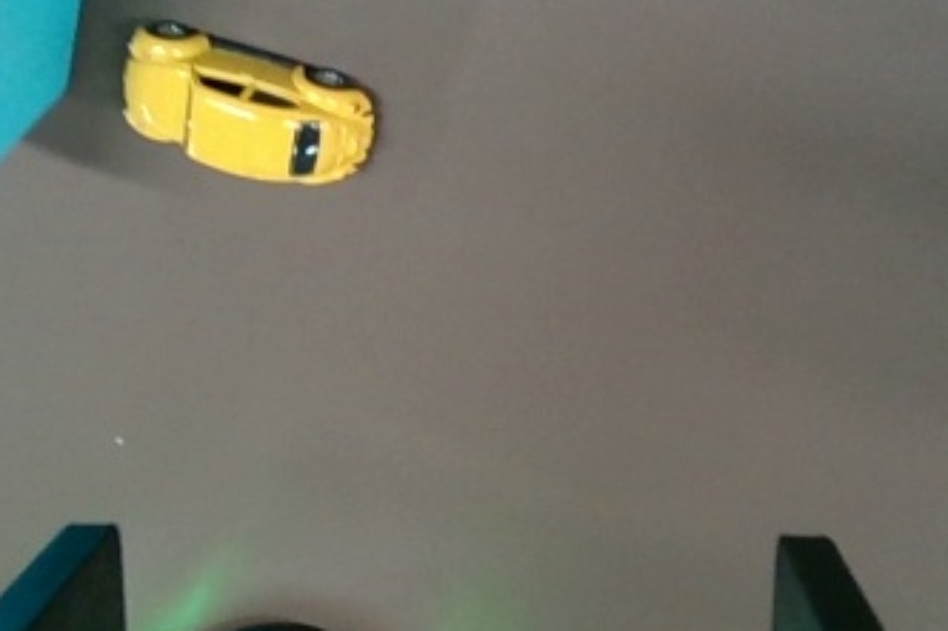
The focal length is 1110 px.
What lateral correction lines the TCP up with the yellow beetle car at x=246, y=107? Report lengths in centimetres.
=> 9.8 centimetres to the left.
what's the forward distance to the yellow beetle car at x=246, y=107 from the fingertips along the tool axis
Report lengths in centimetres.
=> 27.9 centimetres.
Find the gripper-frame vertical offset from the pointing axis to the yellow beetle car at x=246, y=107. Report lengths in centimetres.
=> 6.6 centimetres up.
